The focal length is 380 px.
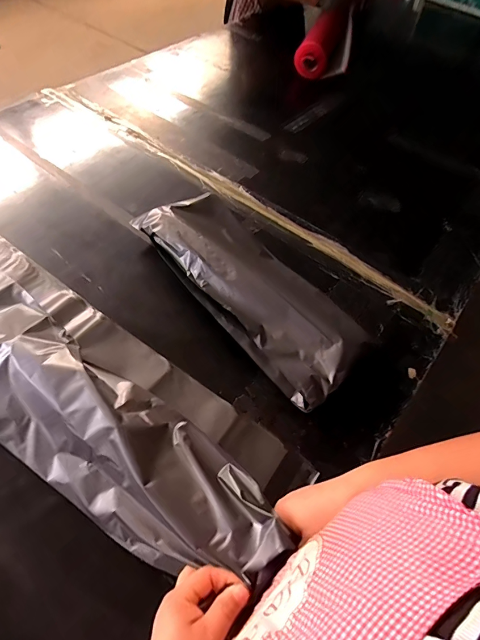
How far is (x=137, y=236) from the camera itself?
0.752m

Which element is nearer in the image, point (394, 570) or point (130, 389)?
point (394, 570)

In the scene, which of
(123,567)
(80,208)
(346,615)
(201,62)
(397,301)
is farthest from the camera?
(201,62)

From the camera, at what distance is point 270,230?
2.583ft

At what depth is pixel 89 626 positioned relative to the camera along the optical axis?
42.0 centimetres

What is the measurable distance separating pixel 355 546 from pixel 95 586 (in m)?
0.327

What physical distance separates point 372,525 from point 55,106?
3.804 ft

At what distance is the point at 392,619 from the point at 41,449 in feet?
1.489

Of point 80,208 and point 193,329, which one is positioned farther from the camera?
point 80,208

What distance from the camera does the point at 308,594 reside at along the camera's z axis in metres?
0.269

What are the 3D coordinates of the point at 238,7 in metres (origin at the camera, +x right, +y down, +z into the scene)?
(-0.005, -1.171, 1.432)

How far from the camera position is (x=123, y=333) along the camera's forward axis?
2.045ft

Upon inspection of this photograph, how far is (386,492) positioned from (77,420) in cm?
36.8

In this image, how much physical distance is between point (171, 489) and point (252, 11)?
1.635m

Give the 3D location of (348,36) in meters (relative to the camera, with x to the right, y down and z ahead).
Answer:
(0.343, -0.898, 1.209)

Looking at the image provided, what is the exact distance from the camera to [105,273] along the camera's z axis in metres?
0.702

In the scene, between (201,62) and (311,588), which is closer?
(311,588)

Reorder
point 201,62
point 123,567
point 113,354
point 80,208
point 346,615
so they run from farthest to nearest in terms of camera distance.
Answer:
point 201,62, point 80,208, point 113,354, point 123,567, point 346,615

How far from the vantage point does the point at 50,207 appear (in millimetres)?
782

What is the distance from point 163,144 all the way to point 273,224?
37.5 cm

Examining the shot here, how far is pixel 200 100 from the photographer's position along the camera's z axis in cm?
107.9

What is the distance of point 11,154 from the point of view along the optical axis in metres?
0.872

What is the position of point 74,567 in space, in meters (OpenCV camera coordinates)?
(-0.193, 0.289, 0.447)
